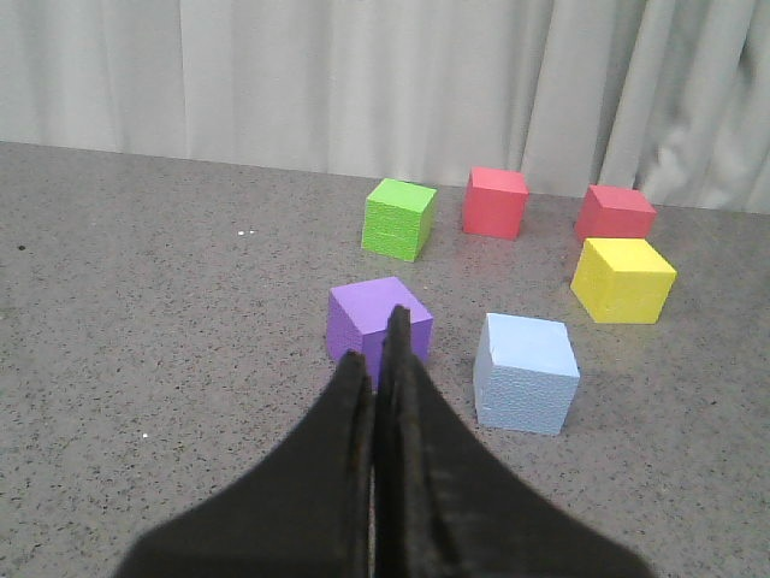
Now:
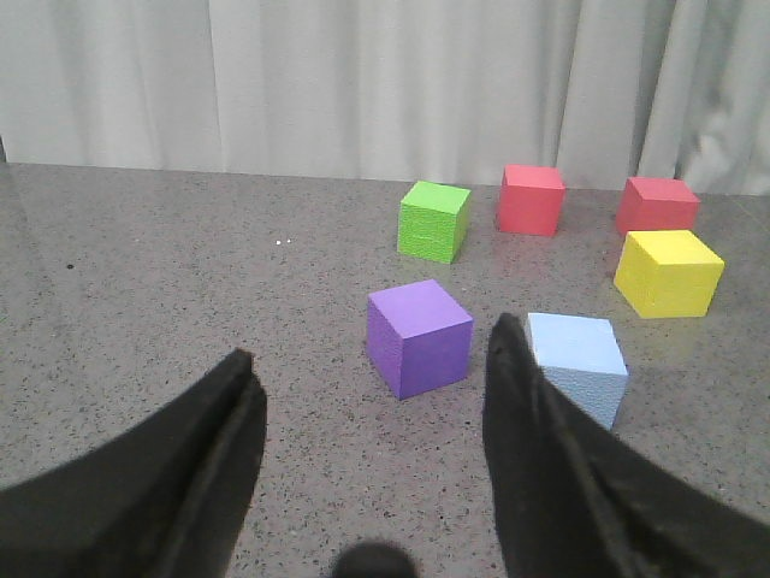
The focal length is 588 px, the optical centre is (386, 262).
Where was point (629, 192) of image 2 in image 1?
[590, 199]
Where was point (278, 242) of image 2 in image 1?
[241, 233]
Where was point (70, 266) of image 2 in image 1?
[21, 247]
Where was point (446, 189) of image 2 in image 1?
[413, 188]
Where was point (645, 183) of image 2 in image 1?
[605, 192]
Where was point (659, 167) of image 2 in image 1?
[620, 177]
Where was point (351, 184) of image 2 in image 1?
[318, 178]
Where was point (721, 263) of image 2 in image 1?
[673, 272]
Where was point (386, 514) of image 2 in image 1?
hidden
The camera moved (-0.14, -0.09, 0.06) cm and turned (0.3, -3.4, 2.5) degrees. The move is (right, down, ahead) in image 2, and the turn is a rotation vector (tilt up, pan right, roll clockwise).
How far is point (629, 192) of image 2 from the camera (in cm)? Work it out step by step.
Match in image 1: (590, 199)
Lens distortion: small
Corrected for the turn = (590, 199) rotated by (-0.3, 3.4, -2.5) degrees = (627, 191)
Parallax in x = 627 - 629 = -2 px, too small to triangulate
Depth ≈ 67.0 cm
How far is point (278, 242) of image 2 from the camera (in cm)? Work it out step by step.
Match in image 1: (241, 233)
Lens distortion: small
Corrected for the turn = (241, 233) rotated by (-0.3, 3.4, -2.5) degrees = (277, 242)
Parallax in x = 277 - 278 = -1 px, too small to triangulate
Depth ≈ 64.4 cm
